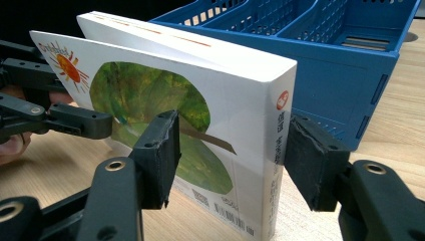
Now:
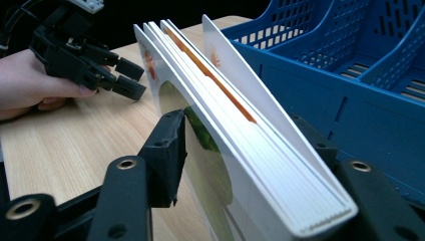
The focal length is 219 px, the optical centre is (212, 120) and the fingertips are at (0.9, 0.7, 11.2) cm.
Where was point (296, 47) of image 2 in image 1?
[232, 21]
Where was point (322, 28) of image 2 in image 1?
[254, 0]
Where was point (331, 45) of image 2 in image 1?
[268, 16]
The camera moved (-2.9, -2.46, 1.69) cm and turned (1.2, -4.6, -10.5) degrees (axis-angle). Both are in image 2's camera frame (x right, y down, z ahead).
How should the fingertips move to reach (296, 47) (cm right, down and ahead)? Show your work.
Match in image 1: (232, 21)
Lens distortion: small
Corrected for the turn = (232, 21) rotated by (-1.2, 4.6, 10.5) degrees = (267, 32)
Shift in x = 267 - 296 = -29 px
Pixels from centre = 267 - 212 = 55 px
Depth = (focal length × move right - pixels from centre × move ahead) / shift = (219 × (-2.9) - 55 × 1.69) / (-29) = (-635.1 - 92.95) / (-29) = -728.05 / (-29) = 25.1 cm
Right of the camera = (x - centre x) × depth / focal length = (296 - 212) × 25.1 / 219 = 9.6 cm
Down from the camera = (y - centre y) × depth / focal length = (47 - 120) × 25.1 / 219 = -8.4 cm
From the fingertips = (right, down, depth) - fingertips = (9.6, -8.4, 25.1) - (0.9, 0.7, 11.2) = (8.7, -9.1, 13.9) cm
Is that point where the fingertips would close? no
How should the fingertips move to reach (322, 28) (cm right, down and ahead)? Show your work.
Match in image 1: (254, 0)
Lens distortion: small
Corrected for the turn = (254, 0) rotated by (-1.2, 4.6, 10.5) degrees = (293, 15)
Shift in x = 293 - 322 = -29 px
Pixels from centre = 293 - 212 = 81 px
Depth = (focal length × move right - pixels from centre × move ahead) / shift = (219 × (-2.9) - 81 × 1.69) / (-29) = (-635.1 - 136.89) / (-29) = -771.99 / (-29) = 26.6 cm
Right of the camera ≈ 13.5 cm
Down from the camera ≈ -11.3 cm
From the fingertips = (right, down, depth) - fingertips = (13.5, -11.3, 26.6) - (0.9, 0.7, 11.2) = (12.6, -12.0, 15.4) cm
Is that point where the fingertips would close? no
